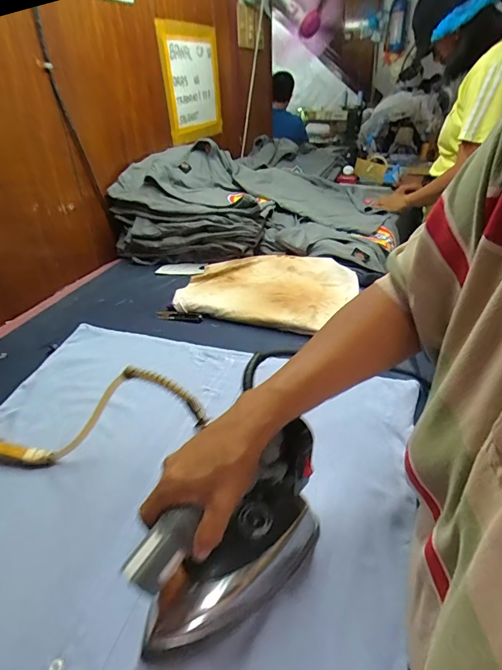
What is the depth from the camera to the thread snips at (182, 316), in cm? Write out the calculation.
Opposite edges: (157, 314), (203, 318)
Real size across the view ~ 9.4 cm
Size in pixels = sqrt((203 - 157)**2 + (318 - 314)**2) = 46 px
Focal length ~ 400 px
Distance = focal length * real size / size in pixels = 400 * 9.4 / 46 = 81.7 cm
